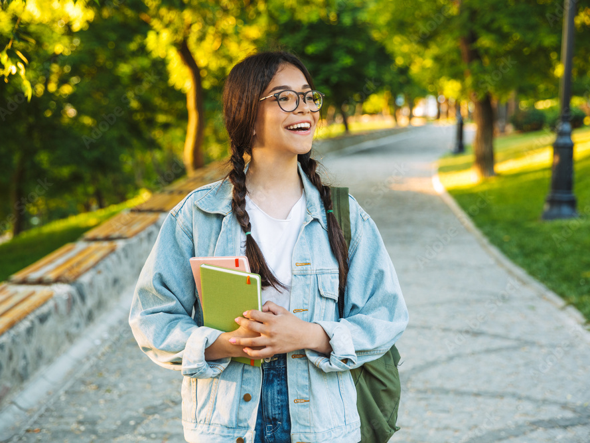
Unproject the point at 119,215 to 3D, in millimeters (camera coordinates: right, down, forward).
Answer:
(-2267, -77, 7193)

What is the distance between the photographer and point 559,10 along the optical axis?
10669 mm

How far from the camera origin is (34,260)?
28.6 ft

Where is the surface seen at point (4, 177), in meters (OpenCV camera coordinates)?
(-6.89, -1.04, 13.21)

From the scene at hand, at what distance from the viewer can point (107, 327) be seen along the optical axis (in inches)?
199

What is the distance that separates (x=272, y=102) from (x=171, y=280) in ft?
2.22

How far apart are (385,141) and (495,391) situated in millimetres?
29597

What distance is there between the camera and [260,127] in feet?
6.23

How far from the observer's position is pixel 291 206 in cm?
196

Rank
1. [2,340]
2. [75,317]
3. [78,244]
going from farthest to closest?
[78,244]
[75,317]
[2,340]

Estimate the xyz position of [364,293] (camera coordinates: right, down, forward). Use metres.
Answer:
(0.24, 0.25, 1.90)

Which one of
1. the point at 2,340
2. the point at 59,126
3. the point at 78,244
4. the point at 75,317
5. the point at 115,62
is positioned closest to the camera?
the point at 2,340

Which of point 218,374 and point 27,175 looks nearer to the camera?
point 218,374

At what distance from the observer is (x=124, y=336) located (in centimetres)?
509

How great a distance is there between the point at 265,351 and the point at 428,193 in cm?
1310

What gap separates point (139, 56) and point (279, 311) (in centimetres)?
1401

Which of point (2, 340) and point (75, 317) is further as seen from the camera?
point (75, 317)

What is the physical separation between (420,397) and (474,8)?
1094 cm

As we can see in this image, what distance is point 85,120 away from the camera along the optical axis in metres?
14.3

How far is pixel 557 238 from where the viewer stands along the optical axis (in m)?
8.31

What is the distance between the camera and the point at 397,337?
1.86 meters

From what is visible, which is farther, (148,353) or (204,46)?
(204,46)

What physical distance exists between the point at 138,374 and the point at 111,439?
3.14 feet
